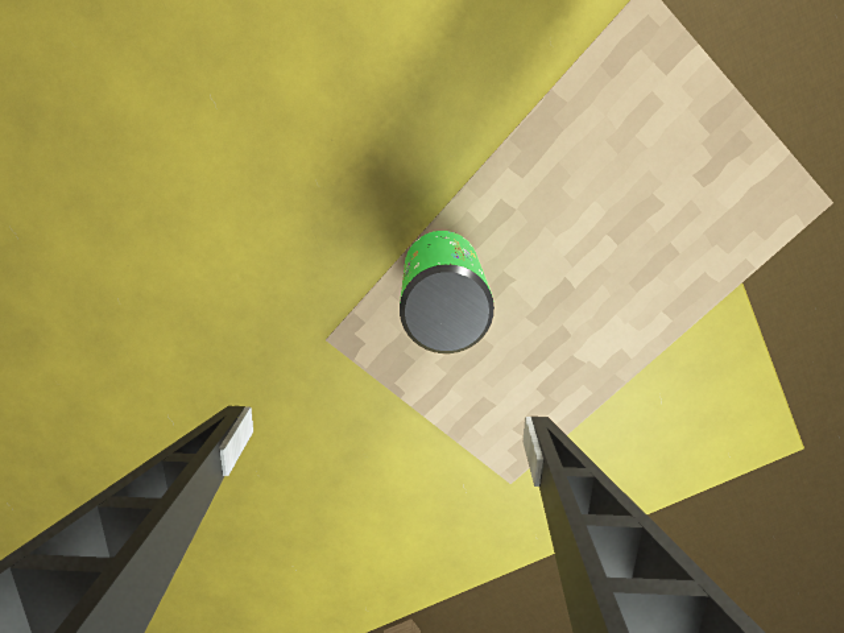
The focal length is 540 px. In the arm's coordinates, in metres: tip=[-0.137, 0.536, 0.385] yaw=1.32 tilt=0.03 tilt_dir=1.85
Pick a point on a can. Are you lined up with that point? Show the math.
Can: at (445, 294)
Where the gripper would land: (412, 205)
Offset right in the image ≈ 0.025 m
Offset up in the image ≈ -0.040 m
Image right, in the arm's axes = (cos(yaw), sin(yaw)) = (cos(1.32), sin(1.32)) = (0.248, 0.969)
Image up, in the arm's axes = (-sin(yaw), cos(yaw)) = (-0.969, 0.248)
Move = offset right × image right + offset up × image up = 0.025 × (0.248, 0.969) + (-0.040) × (-0.969, 0.248) = (0.045, 0.014) m
Target = tip + move = (-0.137, 0.536) + (0.045, 0.014) = (-0.092, 0.550) m
Length of the move = √(0.045² + 0.014²) = 0.047 m
Lined up (within 0.02 m)? 0.047 ≥ 0.02, so no
